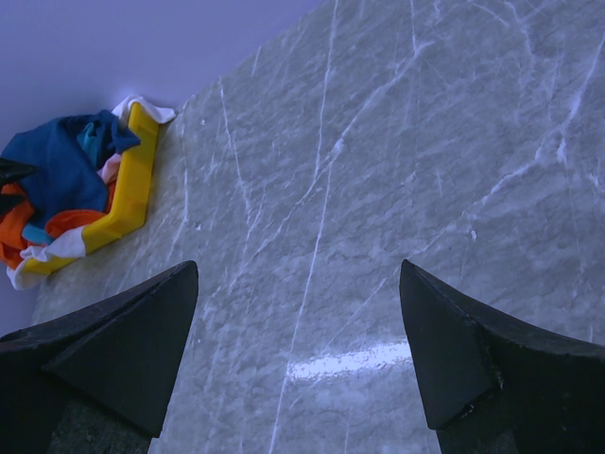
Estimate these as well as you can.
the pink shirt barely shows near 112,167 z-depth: 617 mm
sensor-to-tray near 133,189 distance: 599 mm
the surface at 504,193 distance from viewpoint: 302 mm
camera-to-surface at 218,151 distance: 563 mm
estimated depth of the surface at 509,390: 67 mm
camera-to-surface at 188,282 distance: 139 mm
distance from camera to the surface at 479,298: 285 mm
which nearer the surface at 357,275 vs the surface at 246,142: the surface at 357,275
